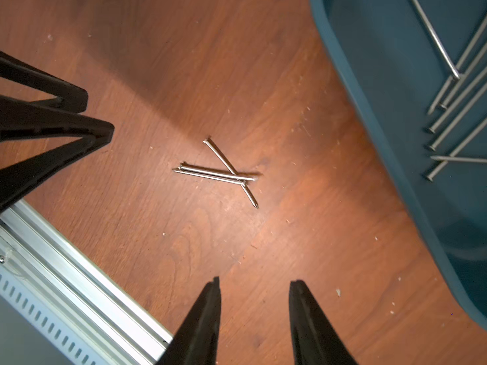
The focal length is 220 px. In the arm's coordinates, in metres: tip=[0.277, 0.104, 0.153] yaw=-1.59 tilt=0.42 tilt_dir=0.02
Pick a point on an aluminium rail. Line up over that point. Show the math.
Aluminium rail: at (70, 265)
Spot straight below the gripper: (263, 218)
Error right in the image ≈ -0.221 m
Error up in the image ≈ -0.059 m
Image right, in the arm's axes = (cos(yaw), sin(yaw)) = (cos(-1.59), sin(-1.59)) = (-0.019, -1.000)
Image up, in the arm's axes = (-sin(yaw), cos(yaw)) = (1.000, -0.019)
Move = error right × image right + error up × image up = -0.221 × (-0.019, -1.000) + (-0.059) × (1.000, -0.019) = (-0.055, 0.222) m
Goal = tip + move = (0.277, 0.104) + (-0.055, 0.222) = (0.222, 0.326) m
Length of the move = √((-0.055)² + 0.222²) = 0.229 m
Lined up before the move (within 0.02 m)? 0.229 ≥ 0.02, so no
